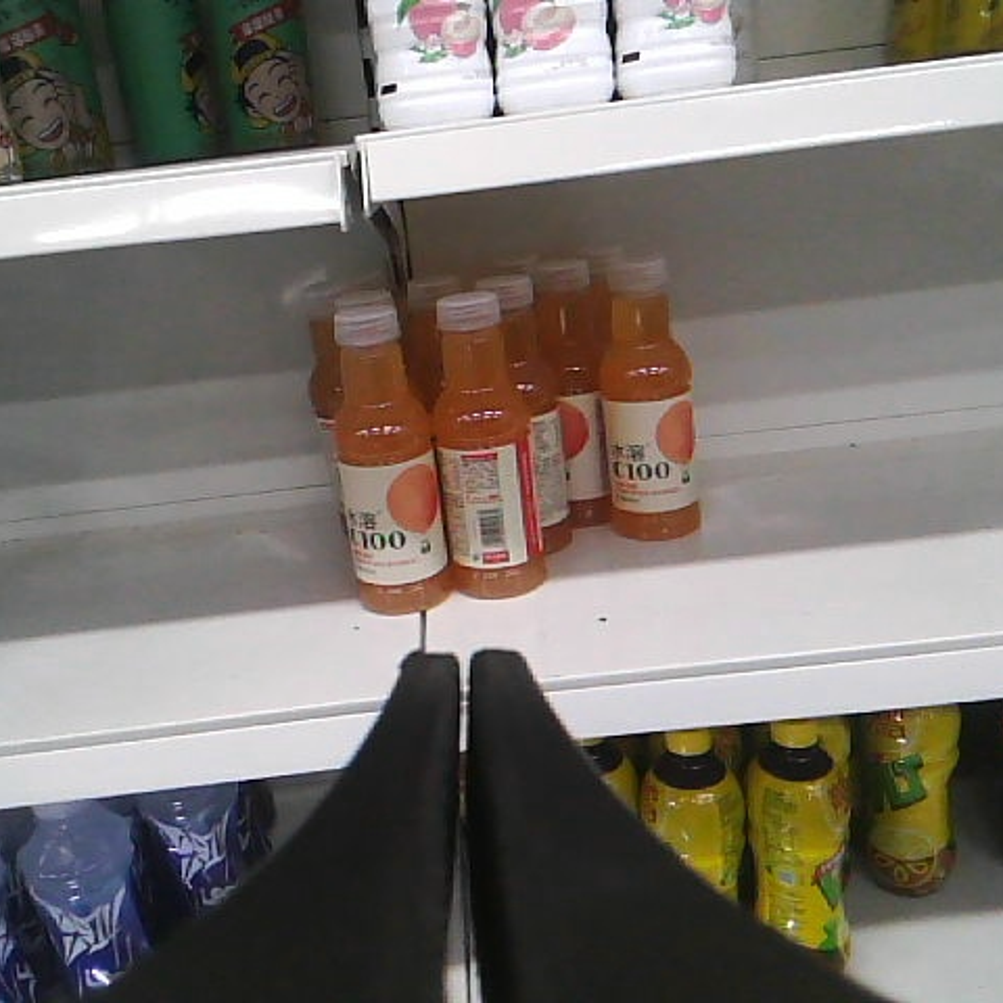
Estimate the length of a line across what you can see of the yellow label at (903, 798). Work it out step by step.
True size ≈ 5.8 cm
Edges: (866, 797), (949, 801)
Apparent size = √((949 − 866)² + (801 − 797)²) = 83 px
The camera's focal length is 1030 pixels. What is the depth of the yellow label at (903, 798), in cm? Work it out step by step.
Distance = focal length × true size ÷ apparent size = 1030 × 5.8 ÷ 83 = 72.0 cm
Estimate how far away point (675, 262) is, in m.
0.836
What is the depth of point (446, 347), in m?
0.645
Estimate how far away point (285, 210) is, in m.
0.476
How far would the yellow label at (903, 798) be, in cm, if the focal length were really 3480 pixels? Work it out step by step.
Distance = focal length × true size ÷ apparent size = 3480 × 5.8 ÷ 83 = 243.2 cm
